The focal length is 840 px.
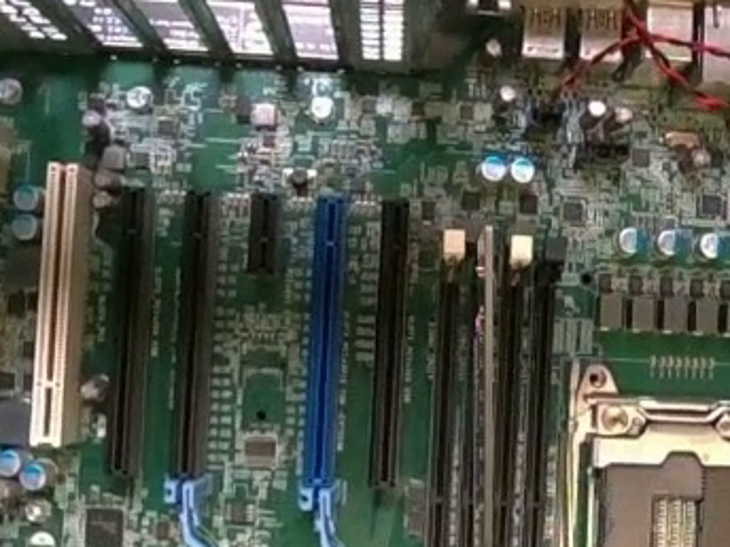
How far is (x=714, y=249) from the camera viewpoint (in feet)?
0.862

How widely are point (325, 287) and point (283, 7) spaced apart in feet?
0.275

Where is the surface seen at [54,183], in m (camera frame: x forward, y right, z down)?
(0.261, -0.094, -0.027)

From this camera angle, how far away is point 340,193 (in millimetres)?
273

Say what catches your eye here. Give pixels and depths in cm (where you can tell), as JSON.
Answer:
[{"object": "processor socket", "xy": [680, 528], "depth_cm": 26.0}, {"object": "ram", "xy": [487, 408]}]

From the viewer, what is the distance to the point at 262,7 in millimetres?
231

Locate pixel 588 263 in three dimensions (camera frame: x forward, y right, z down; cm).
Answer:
(27.1, 7.4, -0.3)

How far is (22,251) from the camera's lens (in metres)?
0.271

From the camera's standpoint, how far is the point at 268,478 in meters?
0.267

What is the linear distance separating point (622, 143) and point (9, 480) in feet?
0.721

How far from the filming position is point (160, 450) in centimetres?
26.8

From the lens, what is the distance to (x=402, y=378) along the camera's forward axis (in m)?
0.266

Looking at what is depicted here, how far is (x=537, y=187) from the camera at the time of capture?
27.4cm

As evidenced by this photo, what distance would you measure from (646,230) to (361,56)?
0.353 feet

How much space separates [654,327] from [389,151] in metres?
0.104
